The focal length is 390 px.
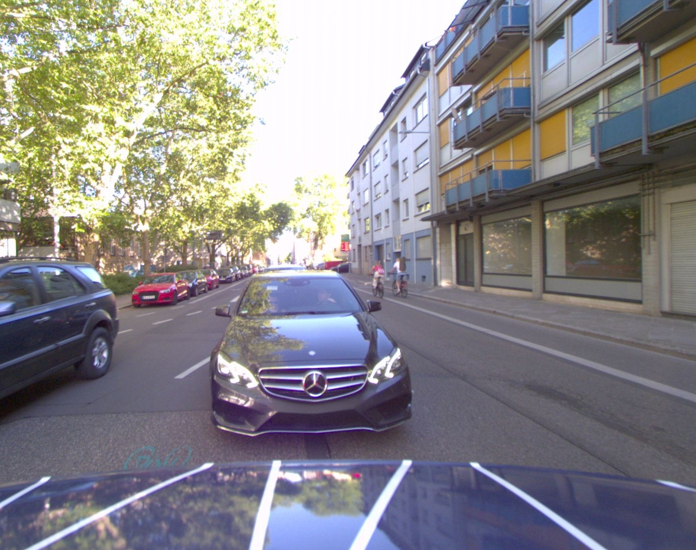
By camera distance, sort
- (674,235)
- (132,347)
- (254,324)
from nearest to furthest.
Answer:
(254,324) → (132,347) → (674,235)

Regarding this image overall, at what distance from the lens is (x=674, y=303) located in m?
10.2

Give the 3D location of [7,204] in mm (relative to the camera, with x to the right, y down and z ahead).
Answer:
(-26685, -5544, 25663)

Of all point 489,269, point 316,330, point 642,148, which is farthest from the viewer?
point 489,269

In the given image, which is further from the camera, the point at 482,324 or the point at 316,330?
the point at 482,324

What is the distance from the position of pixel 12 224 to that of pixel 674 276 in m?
37.8

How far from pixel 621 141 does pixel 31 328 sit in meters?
11.3

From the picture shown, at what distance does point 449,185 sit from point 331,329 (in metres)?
14.6

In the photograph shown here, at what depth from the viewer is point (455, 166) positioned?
1992 cm

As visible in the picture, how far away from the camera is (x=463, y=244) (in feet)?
64.9

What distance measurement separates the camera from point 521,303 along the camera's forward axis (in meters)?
14.6

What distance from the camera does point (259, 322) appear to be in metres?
5.30

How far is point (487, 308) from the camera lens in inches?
545

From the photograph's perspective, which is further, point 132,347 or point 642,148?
point 642,148

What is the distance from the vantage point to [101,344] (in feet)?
16.5

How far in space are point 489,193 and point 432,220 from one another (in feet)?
21.9

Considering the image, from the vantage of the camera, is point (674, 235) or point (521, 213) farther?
point (521, 213)

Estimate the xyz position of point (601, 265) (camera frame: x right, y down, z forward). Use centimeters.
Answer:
(1064, -43, 1913)

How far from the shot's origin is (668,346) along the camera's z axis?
8.15 meters

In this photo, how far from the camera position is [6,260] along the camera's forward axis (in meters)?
25.6

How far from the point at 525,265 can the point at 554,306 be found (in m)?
5.18

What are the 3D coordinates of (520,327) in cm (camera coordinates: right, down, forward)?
(422, 133, 1091)

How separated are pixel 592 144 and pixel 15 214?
36244mm
